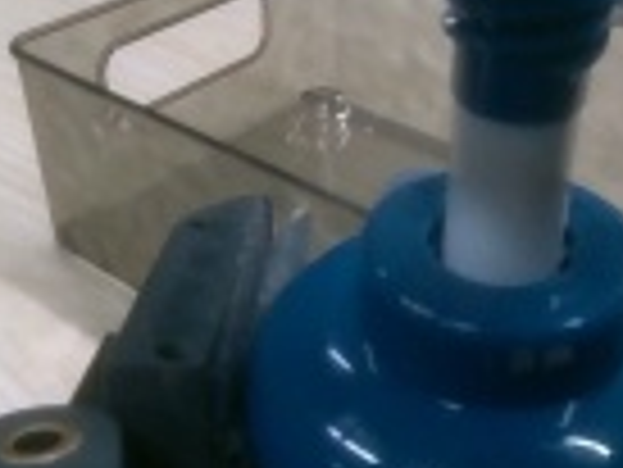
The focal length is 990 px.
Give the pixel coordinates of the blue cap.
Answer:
(493, 447)

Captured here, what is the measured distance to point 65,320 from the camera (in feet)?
1.066

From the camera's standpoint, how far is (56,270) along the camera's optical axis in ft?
1.131

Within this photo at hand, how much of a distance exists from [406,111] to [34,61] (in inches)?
6.63

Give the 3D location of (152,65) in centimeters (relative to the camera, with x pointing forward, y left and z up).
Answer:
(46.6, 7.4, 7.9)

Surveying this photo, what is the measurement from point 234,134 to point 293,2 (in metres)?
0.059

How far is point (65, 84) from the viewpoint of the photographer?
295 mm

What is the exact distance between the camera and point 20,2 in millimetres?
529

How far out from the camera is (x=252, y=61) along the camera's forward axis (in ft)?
1.316

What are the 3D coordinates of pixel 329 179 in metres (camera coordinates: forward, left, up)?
(0.388, -0.008, 0.022)

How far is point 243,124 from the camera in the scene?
16.05 inches

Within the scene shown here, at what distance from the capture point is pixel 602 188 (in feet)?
1.223

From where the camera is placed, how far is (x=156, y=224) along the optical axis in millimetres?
303
